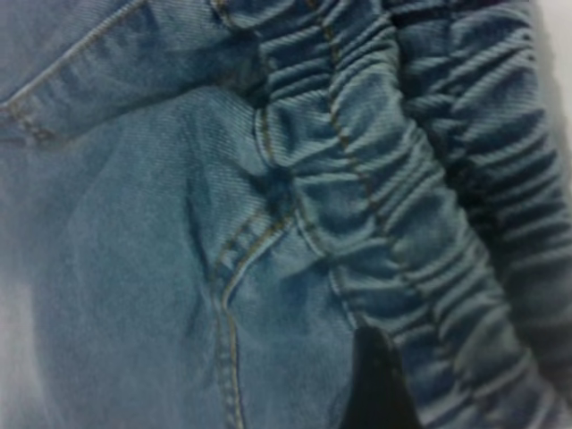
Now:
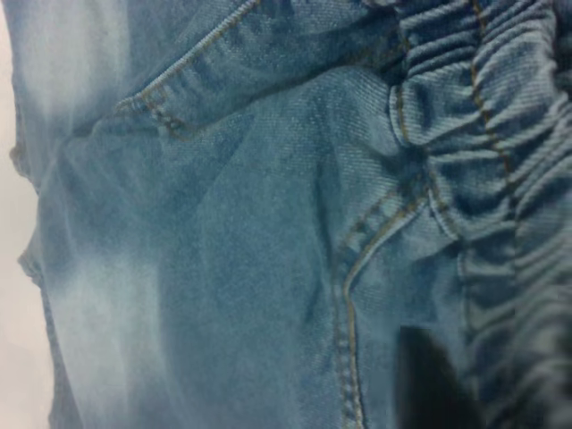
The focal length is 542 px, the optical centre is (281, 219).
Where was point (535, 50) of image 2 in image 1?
[383, 81]
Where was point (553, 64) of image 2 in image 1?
[400, 95]
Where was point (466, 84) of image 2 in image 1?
[324, 111]
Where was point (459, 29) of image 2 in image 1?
[314, 55]
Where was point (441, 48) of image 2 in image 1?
[299, 74]
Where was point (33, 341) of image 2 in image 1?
out of view
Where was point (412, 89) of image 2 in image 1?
[276, 113]
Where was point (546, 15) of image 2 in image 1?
[390, 45]
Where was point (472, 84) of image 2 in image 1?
[330, 111]
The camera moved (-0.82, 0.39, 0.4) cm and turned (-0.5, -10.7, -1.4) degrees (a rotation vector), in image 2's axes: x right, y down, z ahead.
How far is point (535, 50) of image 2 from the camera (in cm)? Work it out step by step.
Match in image 1: (383, 81)
Lens distortion: small
Without the rotation = (383, 81) rotated by (0.5, 10.7, 1.4) degrees = (497, 72)
Parallax in x = 497 - 535 = -38 px
Pixels from centre = 497 - 281 = 216 px
Depth = (focal length * move right - pixels from centre * move ahead) / parallax = (542 * (-0.82) - 216 * 0.4) / (-38) = (-444.44 - 86.4) / (-38) = -530.84 / (-38) = 14.0 cm
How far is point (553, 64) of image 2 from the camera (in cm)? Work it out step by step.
Match in image 1: (400, 95)
Lens distortion: small
Without the rotation = (400, 95) rotated by (0.5, 10.7, 1.4) degrees = (516, 87)
Parallax in x = 516 - 553 = -37 px
Pixels from centre = 516 - 281 = 235 px
Depth = (focal length * move right - pixels from centre * move ahead) / parallax = (542 * (-0.82) - 235 * 0.4) / (-37) = (-444.44 - 94) / (-37) = -538.44 / (-37) = 14.6 cm
